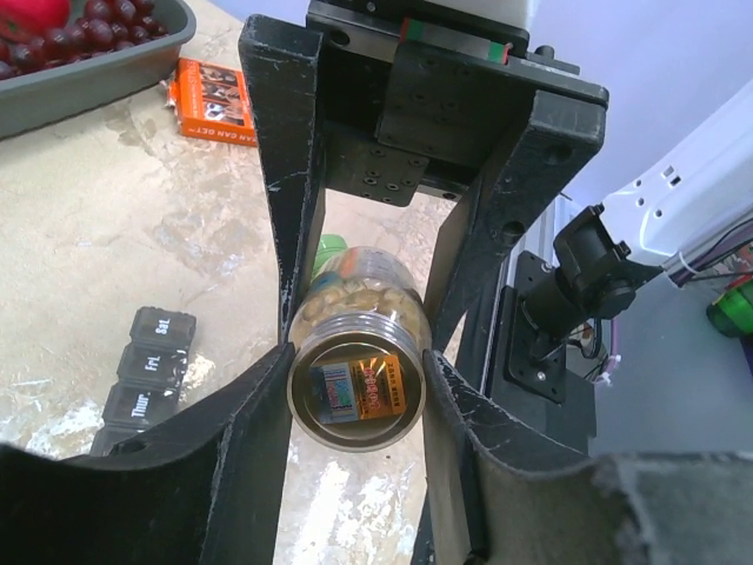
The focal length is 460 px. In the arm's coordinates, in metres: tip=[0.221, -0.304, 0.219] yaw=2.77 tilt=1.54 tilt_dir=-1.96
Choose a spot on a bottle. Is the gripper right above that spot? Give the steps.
Bottle: at (359, 330)
Going straight down, the gripper lands at: (358, 361)
Gap right in the image: about -0.007 m
Gap up in the image: about -0.004 m
Image right, in the arm's axes = (cos(yaw), sin(yaw)) = (cos(2.77), sin(2.77)) = (-0.932, 0.363)
Image up, in the arm's axes = (-sin(yaw), cos(yaw)) = (-0.363, -0.932)
Move = gap right * image right + gap up * image up = -0.007 * (-0.932, 0.363) + (-0.004) * (-0.363, -0.932) = (0.008, 0.001) m
Goal = tip + move = (0.221, -0.304) + (0.008, 0.001) = (0.229, -0.303) m
Distance to move = sqrt(0.008^2 + 0.001^2) = 0.008 m
Lined up (within 0.02 m)? 0.008 < 0.02, so yes
